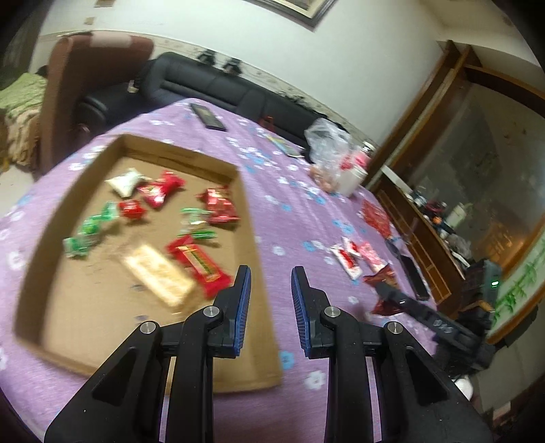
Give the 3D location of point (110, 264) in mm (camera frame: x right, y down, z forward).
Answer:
(-148, 38, 151)

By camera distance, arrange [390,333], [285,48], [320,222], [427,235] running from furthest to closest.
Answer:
[285,48] > [427,235] > [320,222] > [390,333]

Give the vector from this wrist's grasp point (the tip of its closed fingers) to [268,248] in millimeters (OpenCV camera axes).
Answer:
(-2, 1, 163)

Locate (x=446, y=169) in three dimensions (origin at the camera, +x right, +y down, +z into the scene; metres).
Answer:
(1.354, -0.410, 1.152)

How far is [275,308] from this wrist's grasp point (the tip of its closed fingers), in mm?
113

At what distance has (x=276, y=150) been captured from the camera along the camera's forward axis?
625 millimetres

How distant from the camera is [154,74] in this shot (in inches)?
42.88

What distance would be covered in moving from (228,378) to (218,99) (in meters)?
1.596

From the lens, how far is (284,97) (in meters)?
1.525

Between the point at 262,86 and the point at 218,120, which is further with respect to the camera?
the point at 262,86

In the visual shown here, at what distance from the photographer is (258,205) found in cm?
36.0

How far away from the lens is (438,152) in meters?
1.261

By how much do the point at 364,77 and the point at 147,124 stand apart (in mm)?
1932

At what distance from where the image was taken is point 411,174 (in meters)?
1.490

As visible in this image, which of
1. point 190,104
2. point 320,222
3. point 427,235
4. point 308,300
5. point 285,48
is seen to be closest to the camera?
point 308,300

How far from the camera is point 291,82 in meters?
1.494

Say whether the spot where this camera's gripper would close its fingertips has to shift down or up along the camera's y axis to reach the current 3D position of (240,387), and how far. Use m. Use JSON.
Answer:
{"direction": "down", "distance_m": 0.077}

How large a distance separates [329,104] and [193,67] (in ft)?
3.912

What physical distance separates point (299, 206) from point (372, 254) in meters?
0.190

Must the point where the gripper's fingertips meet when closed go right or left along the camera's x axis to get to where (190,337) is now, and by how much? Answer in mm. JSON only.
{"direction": "left", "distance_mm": 28}

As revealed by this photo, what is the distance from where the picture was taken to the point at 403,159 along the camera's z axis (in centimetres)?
143.9

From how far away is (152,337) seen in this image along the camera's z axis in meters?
0.060

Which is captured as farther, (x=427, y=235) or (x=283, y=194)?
(x=427, y=235)

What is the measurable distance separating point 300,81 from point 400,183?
3.827 ft

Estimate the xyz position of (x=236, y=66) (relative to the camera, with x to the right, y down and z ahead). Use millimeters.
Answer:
(-260, -1207, 1282)

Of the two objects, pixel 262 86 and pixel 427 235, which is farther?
pixel 262 86

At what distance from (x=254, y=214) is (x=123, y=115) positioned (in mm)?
1228
